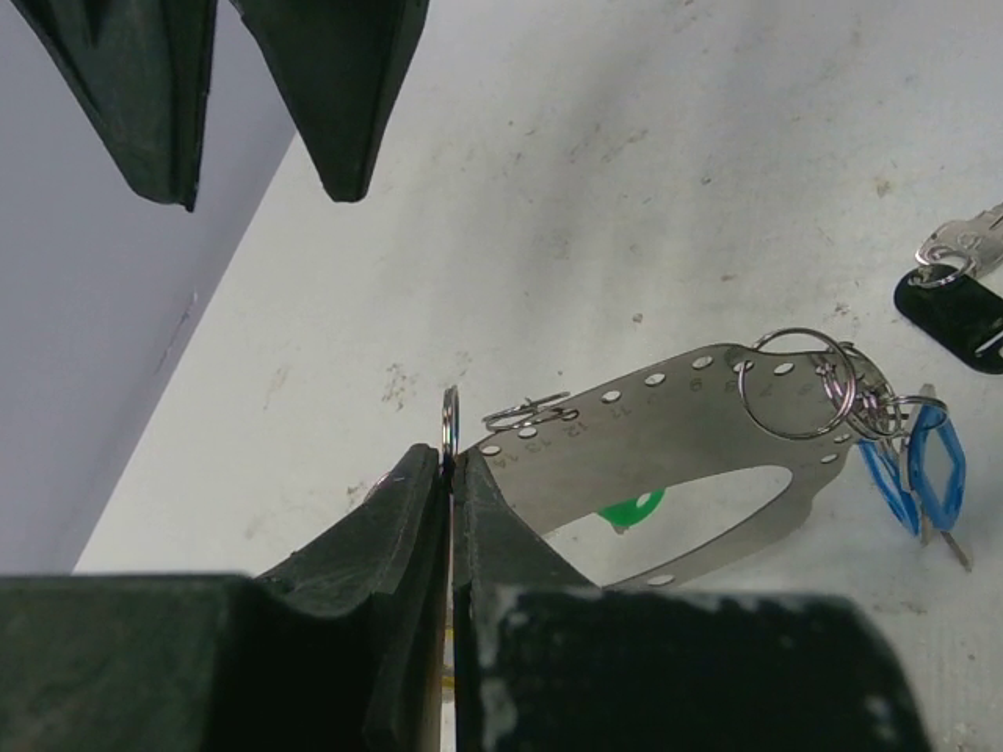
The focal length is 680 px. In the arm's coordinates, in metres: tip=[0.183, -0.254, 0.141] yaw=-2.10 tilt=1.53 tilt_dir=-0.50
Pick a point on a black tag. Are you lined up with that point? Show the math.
Black tag: pixel (977, 325)
Going straight down, the gripper lands at: (696, 614)
Gap right in the picture ≈ 0.111 m
Gap up in the picture ≈ 0.071 m
Picture right, in the arm's axes = (cos(yaw), sin(yaw)) = (cos(-2.10), sin(-2.10)) = (-0.505, -0.863)
Picture up, in the arm's axes = (-sin(yaw), cos(yaw)) = (0.863, -0.505)
Move = gap right × picture right + gap up × picture up = 0.111 × (-0.505, -0.863) + 0.071 × (0.863, -0.505) = (0.005, -0.132) m
New position = tip + move = (0.183, -0.254) + (0.005, -0.132) = (0.188, -0.386) m
Distance to move = √(0.005² + (-0.132)²) = 0.132 m
Lined up (within 0.02 m)? 0.132 ≥ 0.02, so no
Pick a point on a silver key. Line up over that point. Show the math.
Silver key: pixel (972, 235)
Going straight down, the gripper lands at: (696, 614)
Gap right in the picture ≈ 0.123 m
Gap up in the picture ≈ 0.105 m
Picture right, in the arm's axes = (cos(yaw), sin(yaw)) = (cos(-2.10), sin(-2.10)) = (-0.505, -0.863)
Picture up, in the arm's axes = (-sin(yaw), cos(yaw)) = (0.863, -0.505)
Move = gap right × picture right + gap up × picture up = 0.123 × (-0.505, -0.863) + 0.105 × (0.863, -0.505) = (0.029, -0.159) m
New position = tip + move = (0.183, -0.254) + (0.029, -0.159) = (0.212, -0.413) m
Distance to move = √(0.029² + (-0.159)²) = 0.162 m
Lined up before the move (within 0.02 m)? 0.162 ≥ 0.02, so no
